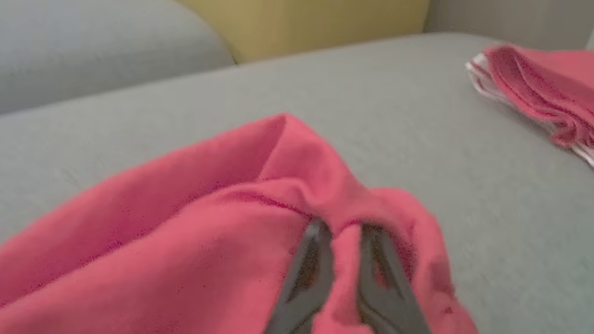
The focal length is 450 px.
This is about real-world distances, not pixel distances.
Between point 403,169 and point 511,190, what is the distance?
69 mm

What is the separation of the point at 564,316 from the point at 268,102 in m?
0.237

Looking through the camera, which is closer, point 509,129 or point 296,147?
point 296,147

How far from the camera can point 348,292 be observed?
77mm

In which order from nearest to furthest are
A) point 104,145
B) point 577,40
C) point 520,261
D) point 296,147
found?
point 296,147
point 520,261
point 104,145
point 577,40

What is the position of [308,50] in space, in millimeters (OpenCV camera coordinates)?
(18, -157, 616)

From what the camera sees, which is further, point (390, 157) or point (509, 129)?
point (509, 129)

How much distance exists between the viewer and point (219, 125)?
30.4cm

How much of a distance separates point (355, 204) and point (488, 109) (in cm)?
30.6

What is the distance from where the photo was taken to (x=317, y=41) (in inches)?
24.14

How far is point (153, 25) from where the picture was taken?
1.858 ft

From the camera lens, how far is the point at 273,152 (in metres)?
0.116

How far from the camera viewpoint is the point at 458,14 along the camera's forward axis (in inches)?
28.29

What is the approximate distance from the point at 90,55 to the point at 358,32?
342 mm

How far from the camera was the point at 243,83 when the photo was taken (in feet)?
1.224

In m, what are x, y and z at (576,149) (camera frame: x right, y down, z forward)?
(0.206, -0.014, 0.313)

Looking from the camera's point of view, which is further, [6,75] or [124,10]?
[124,10]

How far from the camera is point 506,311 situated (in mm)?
190

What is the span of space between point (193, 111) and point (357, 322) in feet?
0.879

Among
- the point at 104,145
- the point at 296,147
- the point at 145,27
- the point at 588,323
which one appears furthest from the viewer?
the point at 145,27

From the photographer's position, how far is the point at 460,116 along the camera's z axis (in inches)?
13.48

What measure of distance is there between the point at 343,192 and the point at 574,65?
36.4 cm

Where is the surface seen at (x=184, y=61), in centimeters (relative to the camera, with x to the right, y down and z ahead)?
(-13.4, -12.7, 56.8)
